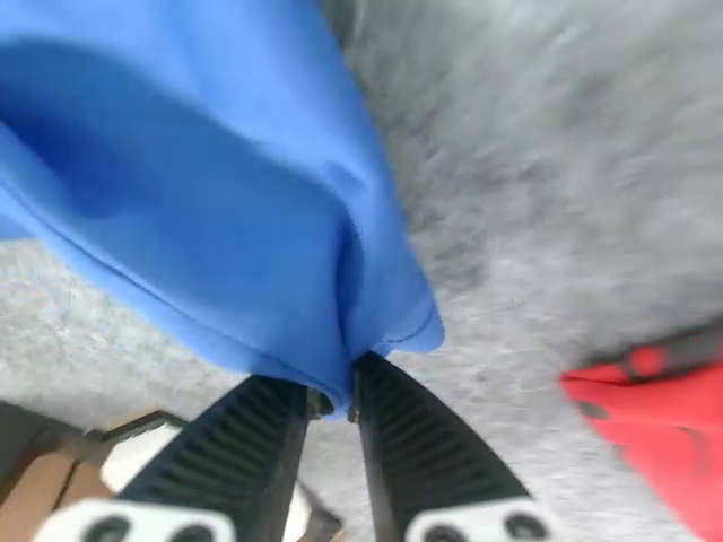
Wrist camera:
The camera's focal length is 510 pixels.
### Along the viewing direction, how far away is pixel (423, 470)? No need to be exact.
around 4 in

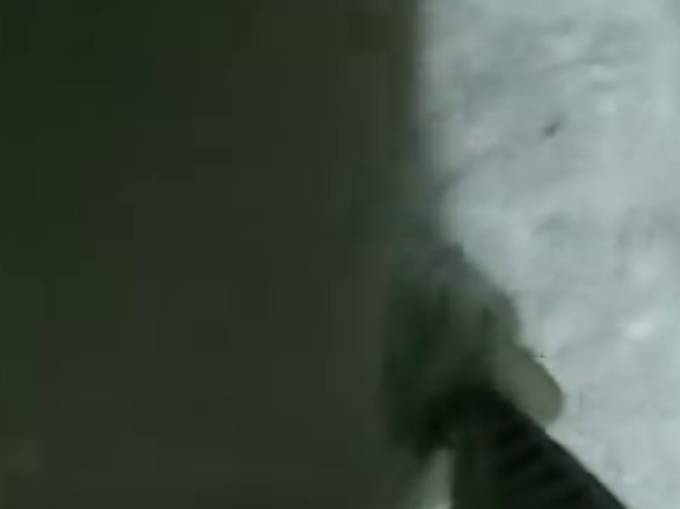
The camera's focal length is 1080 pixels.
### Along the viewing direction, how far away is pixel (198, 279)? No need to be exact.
around 5 in

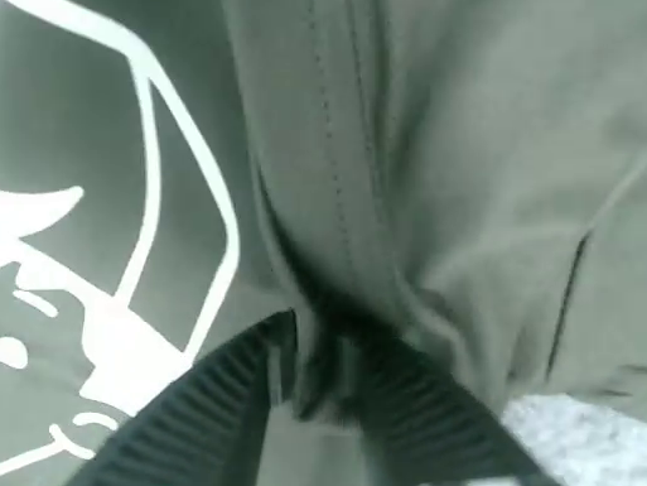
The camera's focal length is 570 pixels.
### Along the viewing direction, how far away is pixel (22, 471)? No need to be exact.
around 6 in

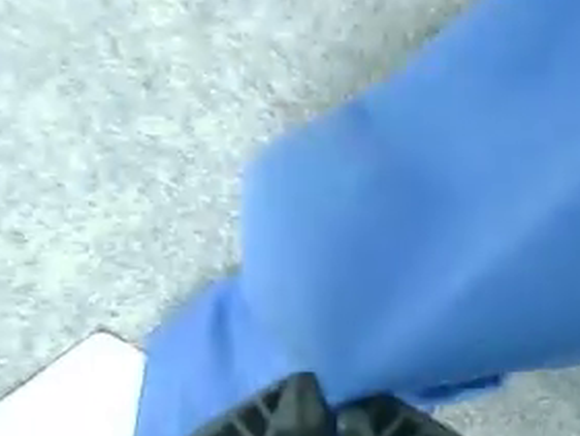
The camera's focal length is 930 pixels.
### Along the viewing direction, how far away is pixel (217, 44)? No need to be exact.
around 13 in

